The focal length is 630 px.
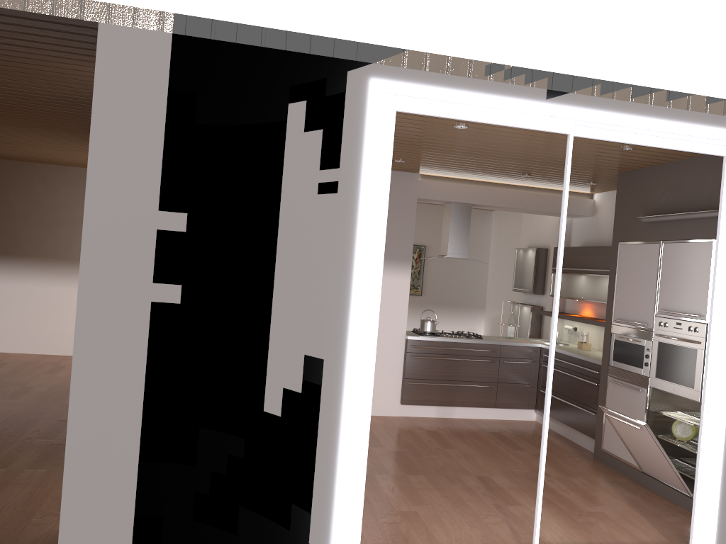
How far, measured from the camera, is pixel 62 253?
896cm

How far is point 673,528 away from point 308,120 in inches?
145

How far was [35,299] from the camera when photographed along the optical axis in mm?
8905

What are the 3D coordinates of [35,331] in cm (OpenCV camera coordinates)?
(-464, 85, 892)

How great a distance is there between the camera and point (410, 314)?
32.9 ft

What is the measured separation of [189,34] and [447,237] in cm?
448

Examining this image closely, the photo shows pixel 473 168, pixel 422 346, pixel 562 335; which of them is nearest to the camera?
pixel 473 168

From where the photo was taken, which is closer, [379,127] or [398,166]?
[379,127]

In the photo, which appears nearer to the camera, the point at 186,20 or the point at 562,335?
the point at 186,20

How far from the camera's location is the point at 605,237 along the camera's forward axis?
7103 millimetres

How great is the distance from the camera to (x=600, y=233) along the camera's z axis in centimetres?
721

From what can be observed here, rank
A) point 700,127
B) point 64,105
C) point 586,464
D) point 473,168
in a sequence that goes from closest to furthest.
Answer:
point 700,127
point 64,105
point 586,464
point 473,168

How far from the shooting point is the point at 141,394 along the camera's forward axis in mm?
3111

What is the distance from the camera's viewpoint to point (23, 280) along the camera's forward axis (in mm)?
8869

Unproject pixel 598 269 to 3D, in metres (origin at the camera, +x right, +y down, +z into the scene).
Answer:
(2.46, -0.03, 6.58)

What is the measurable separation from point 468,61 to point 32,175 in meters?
7.55

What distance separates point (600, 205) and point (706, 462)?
3977 mm

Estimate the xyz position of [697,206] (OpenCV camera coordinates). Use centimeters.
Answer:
(259, -51, 487)

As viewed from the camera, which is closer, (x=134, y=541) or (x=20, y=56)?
(x=134, y=541)

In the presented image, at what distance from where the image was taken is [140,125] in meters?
3.08

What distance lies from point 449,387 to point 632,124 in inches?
159

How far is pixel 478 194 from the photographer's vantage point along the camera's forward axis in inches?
279

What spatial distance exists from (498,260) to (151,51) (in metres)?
7.58
